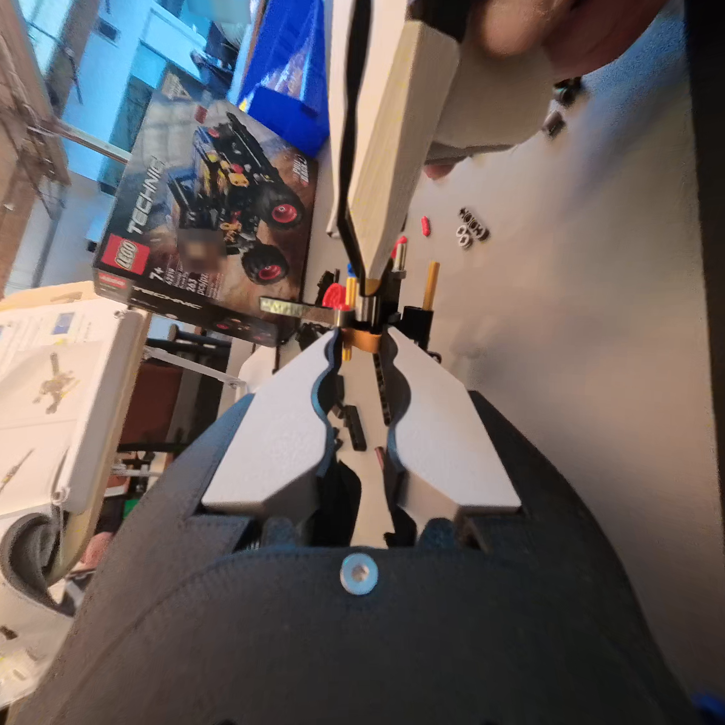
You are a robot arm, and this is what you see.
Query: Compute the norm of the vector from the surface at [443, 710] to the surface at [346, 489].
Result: About 0.167m.
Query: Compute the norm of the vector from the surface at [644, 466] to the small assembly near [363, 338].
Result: About 0.111m.
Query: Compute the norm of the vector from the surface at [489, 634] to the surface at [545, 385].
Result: About 0.117m.
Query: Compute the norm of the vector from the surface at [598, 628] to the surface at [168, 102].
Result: About 0.485m.
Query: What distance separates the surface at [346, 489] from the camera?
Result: Estimated at 0.198m.
